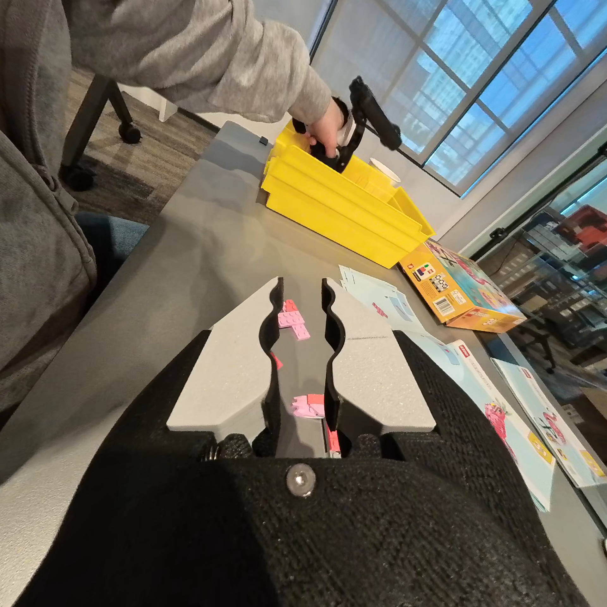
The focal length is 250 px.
**Question:** Which is nearer to the camera, would you say: point [223, 13] or point [534, 32]?
**Answer:** I'd say point [223, 13].

**Question:** Where along the depth axis is point [13, 160], counting from the camera (m)?
**Answer:** Roughly 0.132 m from the viewpoint.

**Question:** hey which is further back, point [349, 74] or point [501, 340]
**Answer:** Point [349, 74].

**Question:** Check which of point [539, 355] and point [424, 402] is farther from the camera.
**Answer:** Point [539, 355], it's more distant.

